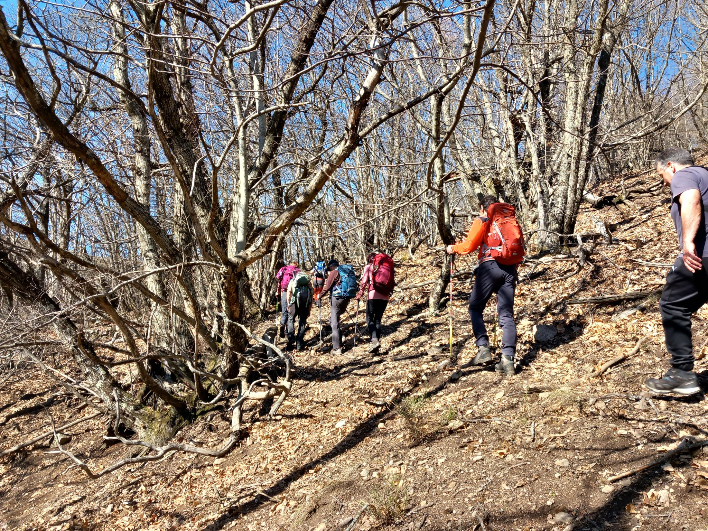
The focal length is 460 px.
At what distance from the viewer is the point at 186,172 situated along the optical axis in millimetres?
5992

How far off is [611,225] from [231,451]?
8.29 m

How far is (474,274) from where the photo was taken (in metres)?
5.17

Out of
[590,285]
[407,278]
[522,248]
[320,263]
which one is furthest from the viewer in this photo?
[407,278]

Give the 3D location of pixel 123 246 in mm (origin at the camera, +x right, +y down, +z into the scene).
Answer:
(-5745, -470, 11359)

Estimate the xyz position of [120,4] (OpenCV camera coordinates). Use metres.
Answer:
(-3.15, -3.52, 6.14)

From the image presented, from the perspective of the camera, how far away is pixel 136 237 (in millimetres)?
6945

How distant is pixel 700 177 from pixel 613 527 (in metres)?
2.51

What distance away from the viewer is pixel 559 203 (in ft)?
26.2

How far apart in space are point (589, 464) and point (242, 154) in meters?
4.57

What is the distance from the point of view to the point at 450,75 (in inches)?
192

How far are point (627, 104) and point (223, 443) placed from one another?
58.6ft

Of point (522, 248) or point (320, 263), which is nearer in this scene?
point (522, 248)

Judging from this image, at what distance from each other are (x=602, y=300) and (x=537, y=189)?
2.78 metres

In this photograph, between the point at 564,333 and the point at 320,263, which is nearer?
the point at 564,333

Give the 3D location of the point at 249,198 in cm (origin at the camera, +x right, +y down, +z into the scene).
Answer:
(-129, -82, 563)

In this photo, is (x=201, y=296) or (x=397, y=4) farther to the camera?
(x=201, y=296)

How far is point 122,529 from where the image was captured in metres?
4.66

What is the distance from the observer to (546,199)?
8.49 meters

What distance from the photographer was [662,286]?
573cm

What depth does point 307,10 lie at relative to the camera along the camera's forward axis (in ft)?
16.9

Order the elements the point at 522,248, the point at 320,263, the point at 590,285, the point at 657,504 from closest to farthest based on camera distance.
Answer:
the point at 657,504 < the point at 522,248 < the point at 590,285 < the point at 320,263

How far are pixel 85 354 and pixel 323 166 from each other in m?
4.22
